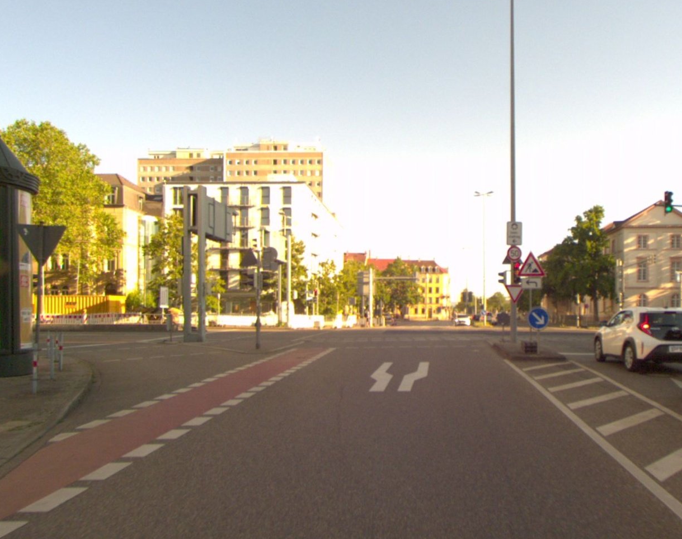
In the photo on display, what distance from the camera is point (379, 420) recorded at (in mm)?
7276

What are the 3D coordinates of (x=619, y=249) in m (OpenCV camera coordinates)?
(36.78, -2.73, 63.22)

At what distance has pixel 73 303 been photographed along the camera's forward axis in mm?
43278

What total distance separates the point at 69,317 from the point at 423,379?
128ft

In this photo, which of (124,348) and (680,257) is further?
(680,257)

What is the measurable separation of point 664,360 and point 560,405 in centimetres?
407

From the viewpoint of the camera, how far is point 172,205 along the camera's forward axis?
71.0 metres

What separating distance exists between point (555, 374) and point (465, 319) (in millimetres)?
49117

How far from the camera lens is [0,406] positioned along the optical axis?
9.08 m

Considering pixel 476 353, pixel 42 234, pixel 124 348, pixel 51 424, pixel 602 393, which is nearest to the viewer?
pixel 51 424

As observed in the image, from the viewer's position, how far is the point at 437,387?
10.0 metres

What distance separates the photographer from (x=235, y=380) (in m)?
12.1

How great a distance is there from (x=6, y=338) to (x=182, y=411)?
5.28 metres

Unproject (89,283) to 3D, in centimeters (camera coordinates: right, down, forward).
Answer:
(-2932, 195, 6520)

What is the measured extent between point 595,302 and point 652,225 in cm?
1185

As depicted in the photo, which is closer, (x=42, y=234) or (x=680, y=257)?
(x=42, y=234)

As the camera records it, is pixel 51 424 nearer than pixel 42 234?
Yes

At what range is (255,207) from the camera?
69.3m

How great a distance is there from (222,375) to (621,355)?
978cm

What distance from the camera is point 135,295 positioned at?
6602cm

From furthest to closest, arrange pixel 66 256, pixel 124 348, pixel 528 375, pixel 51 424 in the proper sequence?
pixel 66 256
pixel 124 348
pixel 528 375
pixel 51 424

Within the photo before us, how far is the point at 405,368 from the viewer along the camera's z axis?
13397 millimetres

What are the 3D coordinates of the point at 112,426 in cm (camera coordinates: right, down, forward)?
(-331, 234, 785)
